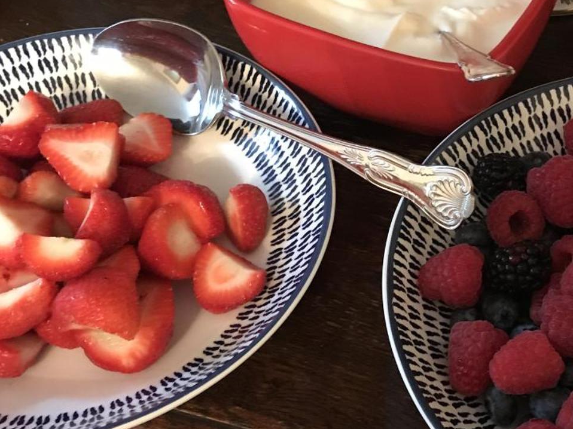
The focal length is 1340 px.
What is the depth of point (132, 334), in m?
0.633
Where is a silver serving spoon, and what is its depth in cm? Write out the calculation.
Location: (204, 97)
Endpoints: (93, 40), (470, 208)
Size in the image = √((470 - 93)² + (208 - 40)²) = 413 px
Actual size ≈ 22.5 cm
Distance from the camera = focal length × actual size / size in the image = 1340 × 22.5 / 413 = 73.0 cm
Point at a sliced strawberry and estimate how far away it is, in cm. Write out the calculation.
Location: (142, 337)
Endpoints: (101, 366), (173, 297)
Size in the image = √((173 - 101)² + (366 - 297)²) = 100 px
Actual size ≈ 4.8 cm
Distance from the camera = focal length × actual size / size in the image = 1340 × 4.8 / 100 = 64.3 cm
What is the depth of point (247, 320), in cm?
65.2
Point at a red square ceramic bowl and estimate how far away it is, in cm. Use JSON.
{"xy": [375, 65], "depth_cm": 69.2}
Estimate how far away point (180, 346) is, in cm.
65.3
